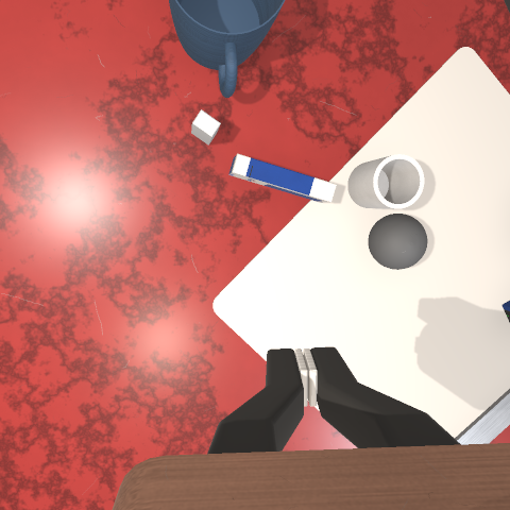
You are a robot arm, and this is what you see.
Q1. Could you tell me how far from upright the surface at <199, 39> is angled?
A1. 1°

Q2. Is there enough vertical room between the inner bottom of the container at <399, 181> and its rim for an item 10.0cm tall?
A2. no

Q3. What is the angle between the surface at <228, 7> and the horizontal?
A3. 0°

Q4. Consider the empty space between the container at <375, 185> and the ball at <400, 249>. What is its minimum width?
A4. 0.8cm

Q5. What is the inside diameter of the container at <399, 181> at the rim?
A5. 4.1cm

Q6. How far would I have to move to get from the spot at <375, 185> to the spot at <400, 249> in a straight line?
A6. 6.8cm

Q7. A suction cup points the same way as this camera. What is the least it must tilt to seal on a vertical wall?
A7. 79°

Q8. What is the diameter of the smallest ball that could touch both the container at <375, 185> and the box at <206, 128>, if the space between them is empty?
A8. 14.4cm

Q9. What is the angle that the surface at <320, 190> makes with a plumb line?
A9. 90°

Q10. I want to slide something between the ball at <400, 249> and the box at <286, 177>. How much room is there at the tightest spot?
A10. 5.4cm

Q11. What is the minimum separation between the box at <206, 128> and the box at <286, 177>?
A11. 2.7cm

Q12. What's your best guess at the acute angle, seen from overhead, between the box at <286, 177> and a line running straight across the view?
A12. 16°

